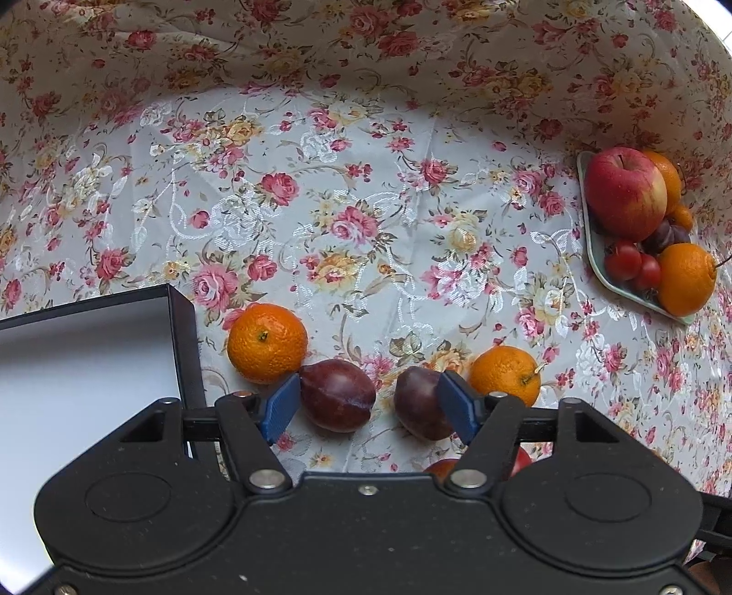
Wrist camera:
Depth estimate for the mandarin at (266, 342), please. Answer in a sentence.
The depth is 15.6 cm.
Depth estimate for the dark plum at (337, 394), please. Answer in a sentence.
The depth is 15.7 cm.
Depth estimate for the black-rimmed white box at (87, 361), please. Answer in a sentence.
The depth is 15.4 cm.
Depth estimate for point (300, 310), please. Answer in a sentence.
The depth is 19.1 cm.
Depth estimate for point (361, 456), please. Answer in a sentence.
The depth is 17.4 cm.
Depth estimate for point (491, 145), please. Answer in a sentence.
The depth is 25.3 cm.
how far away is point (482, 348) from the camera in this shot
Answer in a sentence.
I'd estimate 20.2 cm.
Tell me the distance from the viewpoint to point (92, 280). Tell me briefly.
Looks like 17.2 cm.
